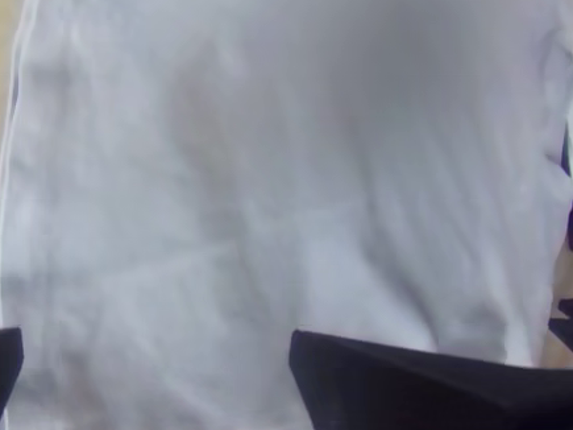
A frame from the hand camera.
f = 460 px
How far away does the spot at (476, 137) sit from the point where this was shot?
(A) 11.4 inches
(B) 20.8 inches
A
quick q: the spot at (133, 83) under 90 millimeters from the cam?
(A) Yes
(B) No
B
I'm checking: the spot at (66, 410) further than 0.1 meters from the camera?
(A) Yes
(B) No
A
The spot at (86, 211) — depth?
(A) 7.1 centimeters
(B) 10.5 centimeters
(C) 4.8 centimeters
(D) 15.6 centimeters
D
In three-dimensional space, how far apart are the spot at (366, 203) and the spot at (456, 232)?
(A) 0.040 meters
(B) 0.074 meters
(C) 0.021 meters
B
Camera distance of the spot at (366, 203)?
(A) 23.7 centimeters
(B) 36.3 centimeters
A
